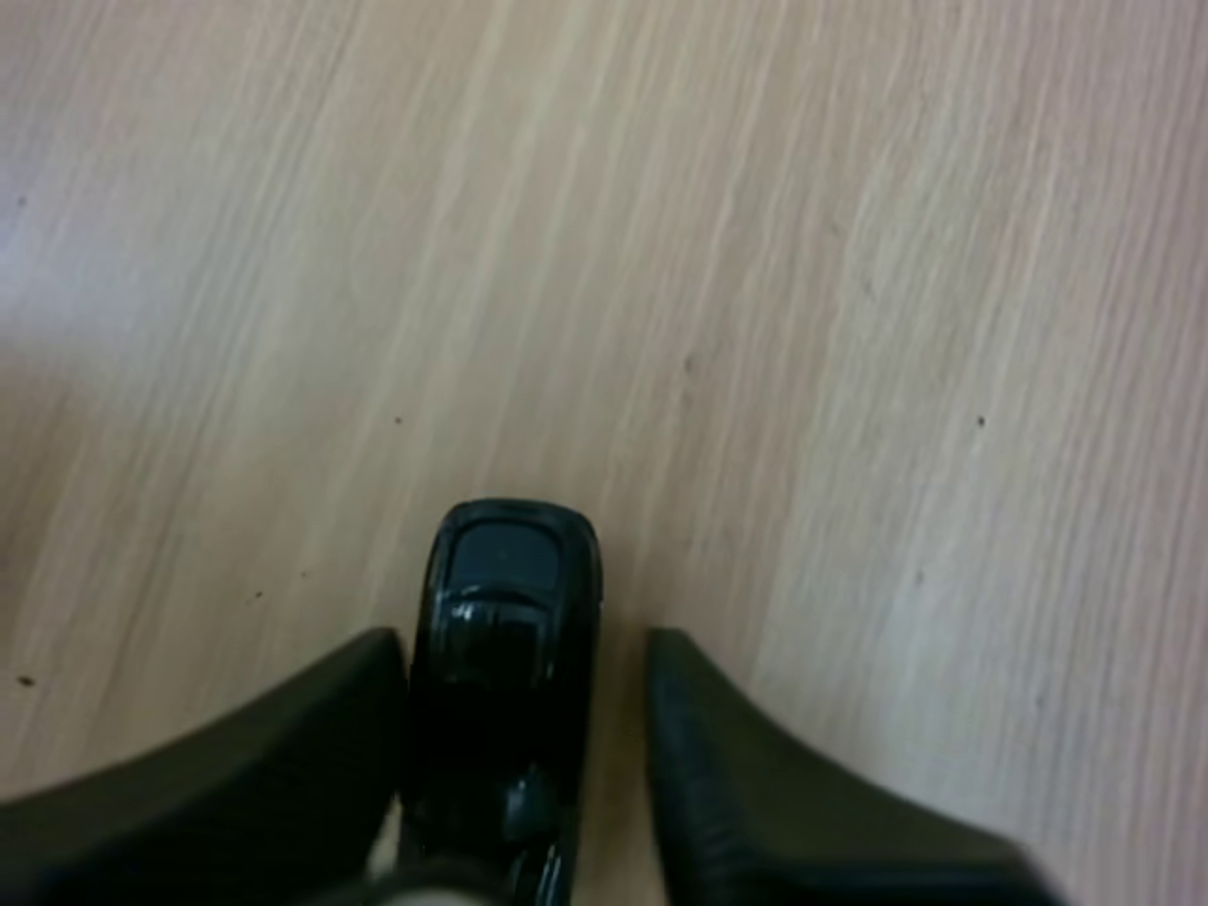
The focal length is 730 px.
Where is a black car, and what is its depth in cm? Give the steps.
Location: (499, 606)
Edge pixels: (482, 866), (520, 500)
Size in the image = √((520 − 482)² + (866 − 500)²) = 368 px
Real size ≈ 5.1 cm
Distance = focal length × real size / size in the image = 730 × 5.1 / 368 = 10.1 cm
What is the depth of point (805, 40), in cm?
14.2
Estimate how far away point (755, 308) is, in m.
0.135
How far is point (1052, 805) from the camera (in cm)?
12.1
